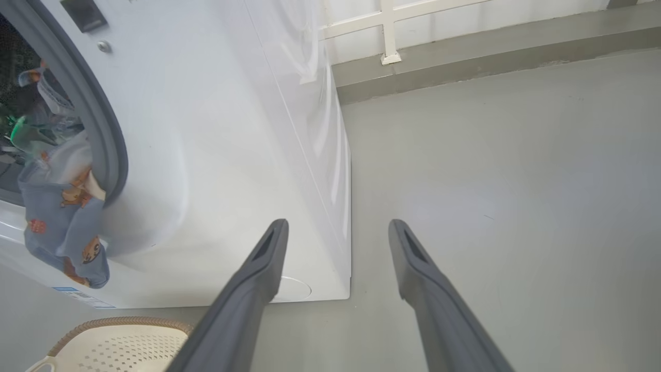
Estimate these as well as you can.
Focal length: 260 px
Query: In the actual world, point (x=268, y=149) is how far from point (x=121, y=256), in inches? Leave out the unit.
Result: 11.6
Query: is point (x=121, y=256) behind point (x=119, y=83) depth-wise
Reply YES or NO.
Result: YES.
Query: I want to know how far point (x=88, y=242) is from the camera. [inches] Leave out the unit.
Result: 10.7
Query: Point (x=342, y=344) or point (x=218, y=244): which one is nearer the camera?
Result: point (x=218, y=244)
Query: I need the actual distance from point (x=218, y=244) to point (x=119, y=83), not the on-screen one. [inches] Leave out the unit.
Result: 7.3
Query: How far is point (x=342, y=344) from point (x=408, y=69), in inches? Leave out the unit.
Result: 31.2
